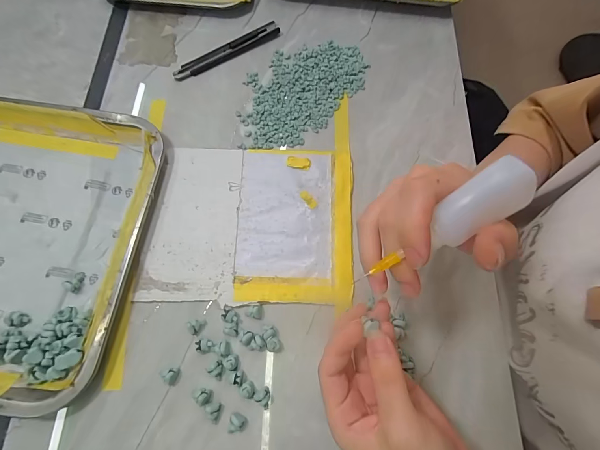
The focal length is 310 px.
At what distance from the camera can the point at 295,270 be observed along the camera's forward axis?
0.282m

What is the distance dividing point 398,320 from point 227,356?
0.148 meters

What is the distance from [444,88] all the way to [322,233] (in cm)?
23.5

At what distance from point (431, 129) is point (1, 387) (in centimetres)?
45.7

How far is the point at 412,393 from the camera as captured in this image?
0.204 m

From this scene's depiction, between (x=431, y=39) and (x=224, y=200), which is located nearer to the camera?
(x=224, y=200)

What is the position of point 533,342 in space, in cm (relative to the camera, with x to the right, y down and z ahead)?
(18.0, 9.1, 23.9)

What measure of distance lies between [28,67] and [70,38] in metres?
0.060

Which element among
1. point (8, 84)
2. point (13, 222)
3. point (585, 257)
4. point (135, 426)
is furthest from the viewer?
point (8, 84)

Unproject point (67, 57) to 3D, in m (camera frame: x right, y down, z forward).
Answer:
(-0.273, -0.196, 0.363)

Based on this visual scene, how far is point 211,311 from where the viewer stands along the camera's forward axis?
27.3 cm

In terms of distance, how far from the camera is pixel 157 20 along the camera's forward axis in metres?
0.388

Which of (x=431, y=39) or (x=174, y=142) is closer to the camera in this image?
(x=174, y=142)

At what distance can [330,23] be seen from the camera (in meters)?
0.398

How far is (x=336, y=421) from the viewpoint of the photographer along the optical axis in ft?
0.621

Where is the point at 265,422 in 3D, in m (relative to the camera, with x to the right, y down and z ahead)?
(-0.027, 0.157, 0.246)

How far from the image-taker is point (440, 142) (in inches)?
13.19

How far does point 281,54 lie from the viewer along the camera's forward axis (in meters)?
0.367

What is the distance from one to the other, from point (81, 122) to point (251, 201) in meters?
0.192

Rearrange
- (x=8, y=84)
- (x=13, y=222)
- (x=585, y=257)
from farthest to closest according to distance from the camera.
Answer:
(x=8, y=84) → (x=13, y=222) → (x=585, y=257)

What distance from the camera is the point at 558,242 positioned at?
247 millimetres

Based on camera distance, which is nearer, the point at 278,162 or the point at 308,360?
the point at 308,360

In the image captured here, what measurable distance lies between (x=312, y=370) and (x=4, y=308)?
0.270m
